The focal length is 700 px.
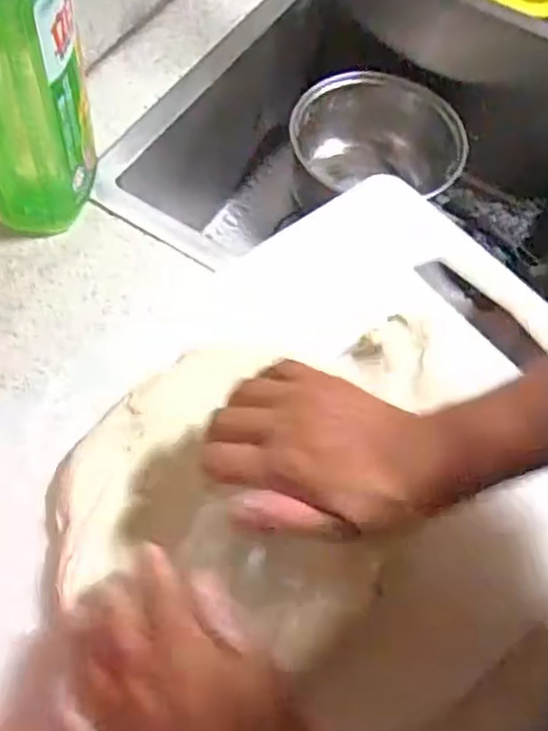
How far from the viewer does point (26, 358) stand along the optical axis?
0.510 meters

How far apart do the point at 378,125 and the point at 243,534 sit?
2.099ft

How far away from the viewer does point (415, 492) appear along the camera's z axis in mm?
373

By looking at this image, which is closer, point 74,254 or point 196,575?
point 196,575

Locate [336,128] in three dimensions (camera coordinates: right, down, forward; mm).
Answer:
(76, -293, 870)

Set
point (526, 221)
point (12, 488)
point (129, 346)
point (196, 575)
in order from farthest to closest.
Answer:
point (526, 221), point (129, 346), point (12, 488), point (196, 575)

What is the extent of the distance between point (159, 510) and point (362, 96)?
0.608 m

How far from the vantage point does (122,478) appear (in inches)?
17.83

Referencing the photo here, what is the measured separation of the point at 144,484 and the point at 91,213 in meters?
0.245

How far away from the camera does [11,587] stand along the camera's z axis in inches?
16.80

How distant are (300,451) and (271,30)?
538 mm

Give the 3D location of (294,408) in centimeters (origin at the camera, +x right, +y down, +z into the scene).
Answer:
(1.1, 2.4, 39.1)

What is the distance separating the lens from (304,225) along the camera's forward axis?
0.573 metres

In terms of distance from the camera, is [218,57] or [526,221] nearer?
[218,57]

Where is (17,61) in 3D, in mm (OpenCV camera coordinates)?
(-177, -209, 463)

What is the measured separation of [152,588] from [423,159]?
0.662 metres

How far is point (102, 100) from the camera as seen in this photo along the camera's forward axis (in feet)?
2.091

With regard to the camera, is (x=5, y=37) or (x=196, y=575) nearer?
(x=196, y=575)

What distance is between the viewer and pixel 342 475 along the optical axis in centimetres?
37.4

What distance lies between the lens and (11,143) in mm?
511

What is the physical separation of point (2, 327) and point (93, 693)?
0.288 metres

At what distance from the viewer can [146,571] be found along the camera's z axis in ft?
1.249

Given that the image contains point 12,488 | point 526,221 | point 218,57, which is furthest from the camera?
point 526,221
